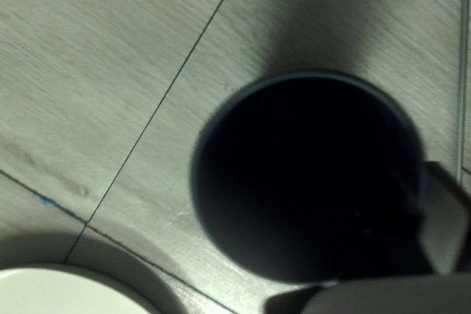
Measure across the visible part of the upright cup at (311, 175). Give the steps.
True size ≈ 8.3 cm
Opposite edges: (190, 182), (424, 170)
Size in the image = √((424 - 190)² + (182 - 170)²) = 234 px
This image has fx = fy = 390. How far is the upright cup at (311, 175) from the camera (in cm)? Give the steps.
Depth = focal length · true size / size in the image = 390 · 8.3 / 234 = 13.8 cm
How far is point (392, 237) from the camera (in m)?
0.116
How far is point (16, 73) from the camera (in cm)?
28.2
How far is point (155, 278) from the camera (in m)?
0.344
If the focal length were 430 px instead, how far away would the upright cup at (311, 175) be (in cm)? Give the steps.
Depth = focal length · true size / size in the image = 430 · 8.3 / 234 = 15.3 cm
